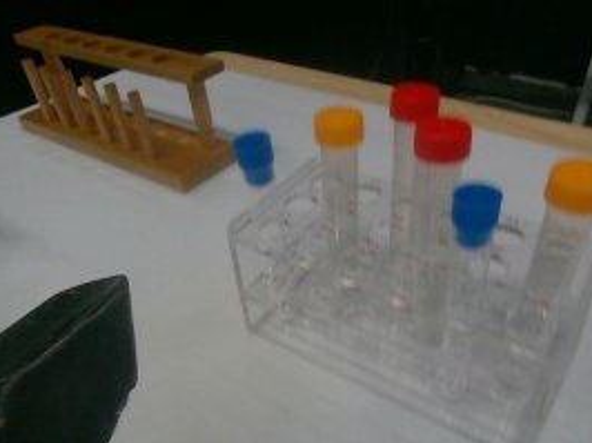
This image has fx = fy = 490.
Input: Work out how long the blue cap at (475, 199) is. Answer in metres.
Output: 0.022 m
Input: Planning a pinch grasp on the blue cap at (475, 199): how wide is it? Answer in metres.
Output: 0.014 m
Input: check: width of the red cap at (444, 132) < 0.03 m? True or false?
Output: True
Input: Distance of the wooden rack at (174, 154) relative to the red cap at (444, 132)? Answer in metres.
Output: 0.290 m
Input: Of the wooden rack and the blue cap at (475, 199), which has the smaller depth?
Output: The blue cap
